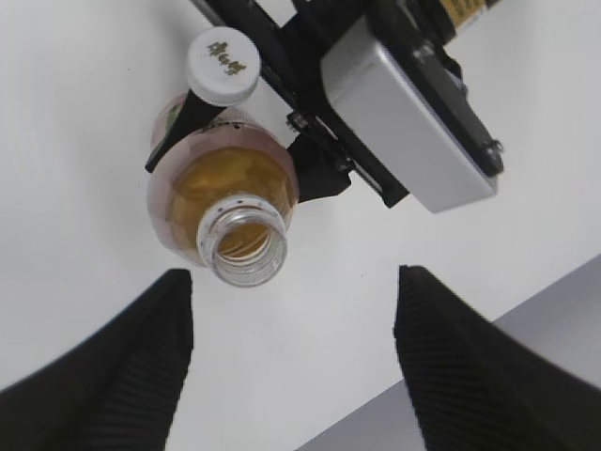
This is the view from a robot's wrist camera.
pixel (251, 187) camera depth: 6.8 in
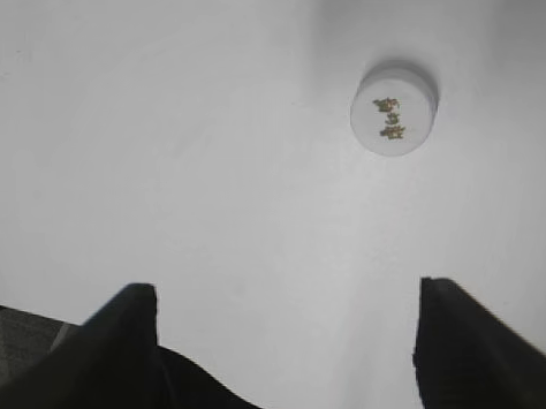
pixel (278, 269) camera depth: 10.2 in
